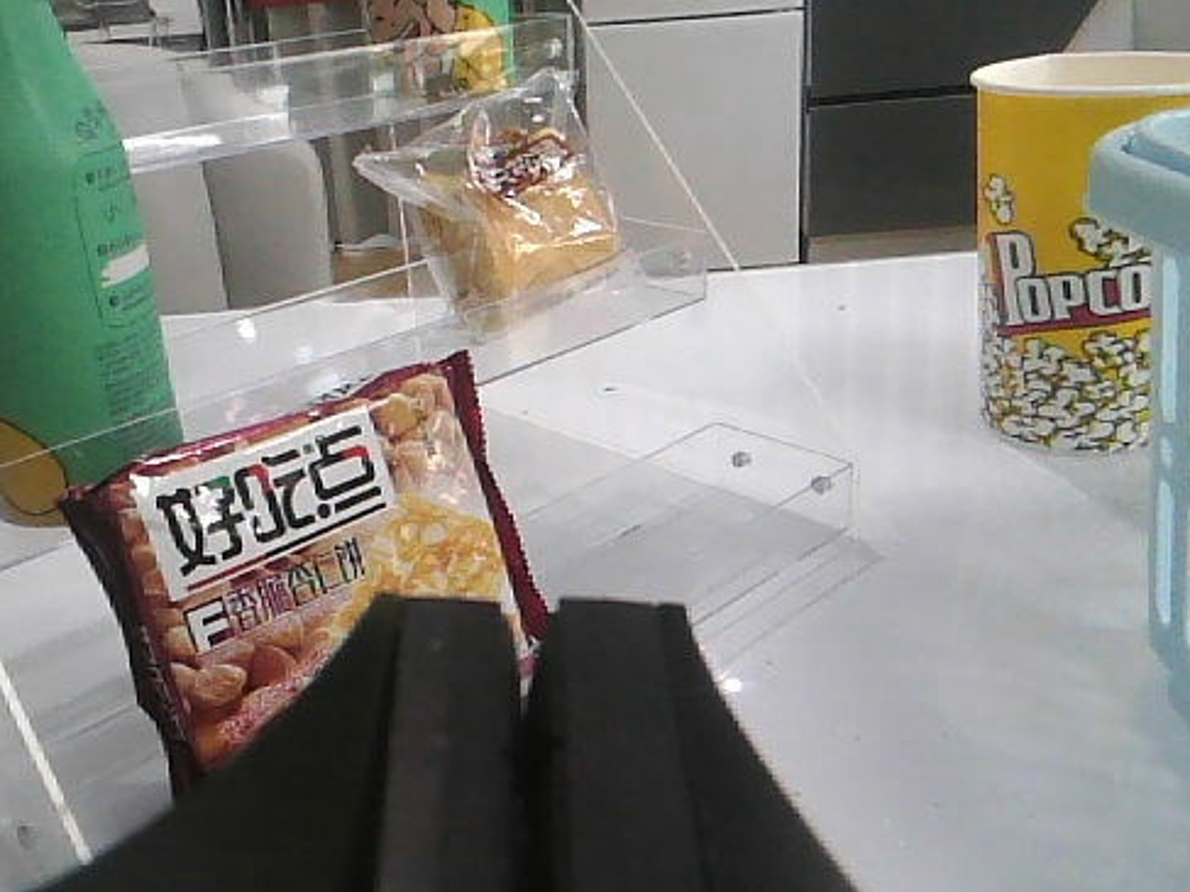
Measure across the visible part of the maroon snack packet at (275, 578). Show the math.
Physical span ≈ 13.7 cm
Endpoints: (125, 639), (500, 489)
Apparent span = √((500 − 125)² + (639 − 489)²) = 404 px
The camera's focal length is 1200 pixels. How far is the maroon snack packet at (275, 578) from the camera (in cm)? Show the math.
Depth = focal length × physical span ÷ apparent span = 1200 × 13.7 ÷ 404 = 40.7 cm
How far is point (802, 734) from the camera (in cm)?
41.0
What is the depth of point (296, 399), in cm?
40.7
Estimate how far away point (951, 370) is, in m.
0.704
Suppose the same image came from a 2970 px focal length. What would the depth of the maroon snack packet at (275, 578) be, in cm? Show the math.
Depth = focal length × physical span ÷ apparent span = 2970 × 13.7 ÷ 404 = 100.7 cm
